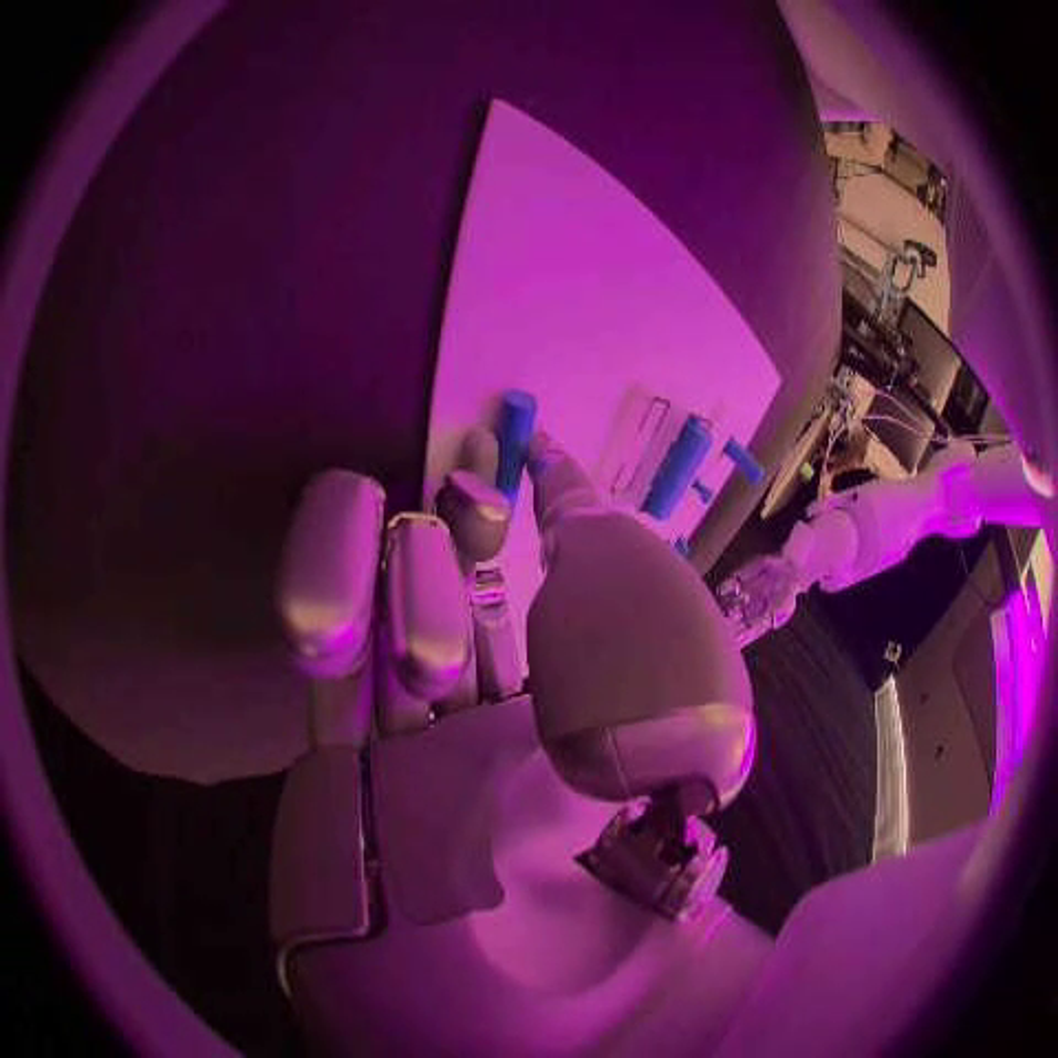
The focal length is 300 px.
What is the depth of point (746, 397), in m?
0.242
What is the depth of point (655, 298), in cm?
12.4
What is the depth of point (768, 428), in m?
0.342
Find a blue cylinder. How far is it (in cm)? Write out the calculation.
Location: (688, 450)
Opposite edges: (655, 516), (702, 422)
Size in the image = sqrt((702 - 655)**2 + (516 - 422)**2) = 105 px
Actual size ~ 6.3 cm
Distance = focal length * actual size / size in the image = 300 * 6.3 / 105 = 18.0 cm
